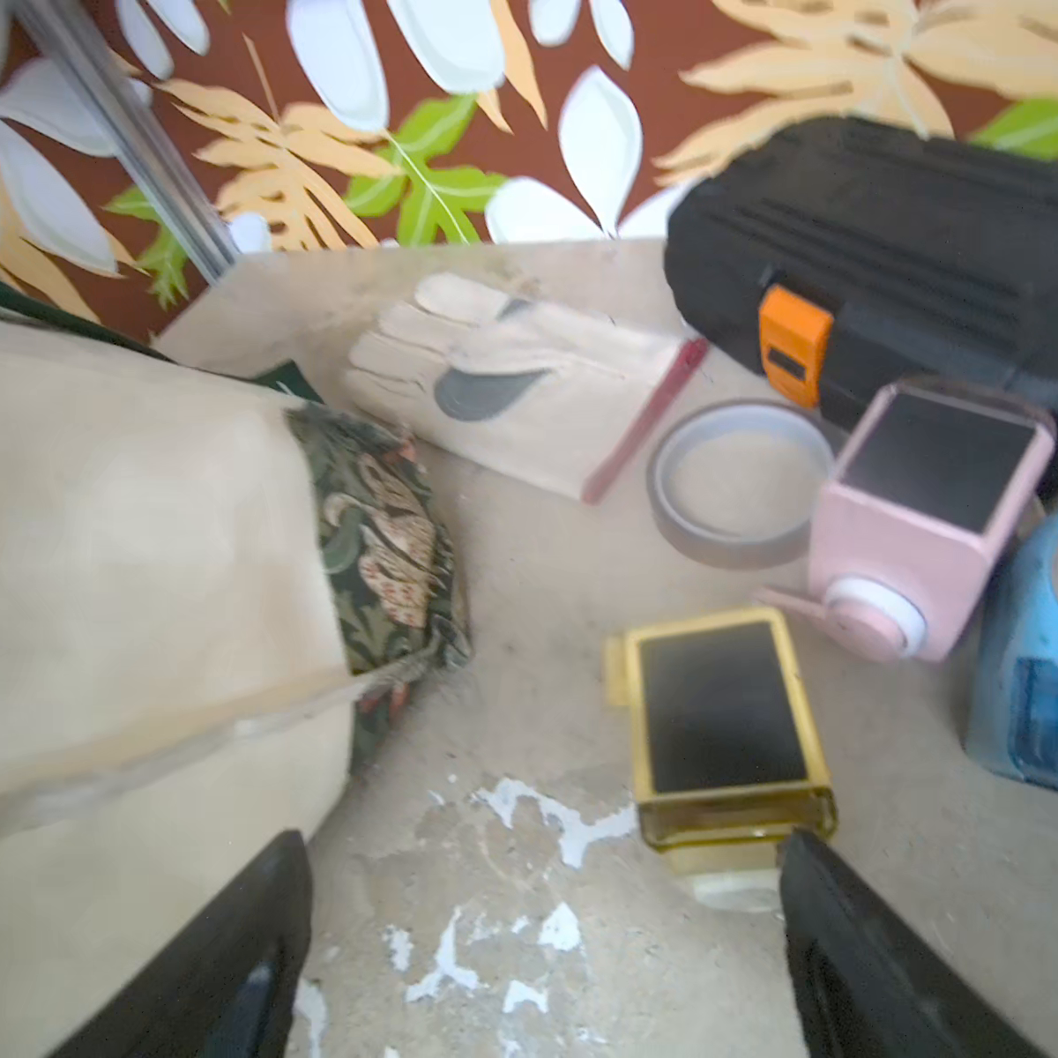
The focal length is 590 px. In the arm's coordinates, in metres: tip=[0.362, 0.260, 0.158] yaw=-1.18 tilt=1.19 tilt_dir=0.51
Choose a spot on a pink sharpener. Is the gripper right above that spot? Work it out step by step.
Pink sharpener: at (928, 487)
Spot straight below the gripper: (654, 976)
Error right in the picture ~ 0.108 m
Error up in the picture ~ 0.108 m
Picture right, in the arm's axes = (cos(yaw), sin(yaw)) = (cos(-1.18), sin(-1.18)) = (0.381, -0.925)
Picture up, in the arm's axes = (-sin(yaw), cos(yaw)) = (0.925, 0.381)
Move = error right * picture right + error up * picture up = 0.108 * (0.381, -0.925) + 0.108 * (0.925, 0.381) = (0.141, -0.059) m
Goal = tip + move = (0.362, 0.260) + (0.141, -0.059) = (0.503, 0.201) m
Distance to move = sqrt(0.141**2 + (-0.059)**2) = 0.153 m
Lined up (within 0.02 m)? 0.153 >= 0.02, so no
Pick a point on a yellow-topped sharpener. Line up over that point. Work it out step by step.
Yellow-topped sharpener: at (729, 762)
Spot straight below the gripper: (654, 976)
Error right in the picture ~ 0.034 m
Error up in the picture ~ 0.033 m
Picture right, in the arm's axes = (cos(yaw), sin(yaw)) = (cos(-1.18), sin(-1.18)) = (0.381, -0.925)
Picture up, in the arm's axes = (-sin(yaw), cos(yaw)) = (0.925, 0.381)
Move = error right * picture right + error up * picture up = 0.034 * (0.381, -0.925) + 0.033 * (0.925, 0.381) = (0.043, -0.019) m
Goal = tip + move = (0.362, 0.260) + (0.043, -0.019) = (0.405, 0.241) m
Distance to move = sqrt(0.043**2 + (-0.019)**2) = 0.047 m
Lined up to begin with (within 0.02 m)? 0.047 >= 0.02, so no
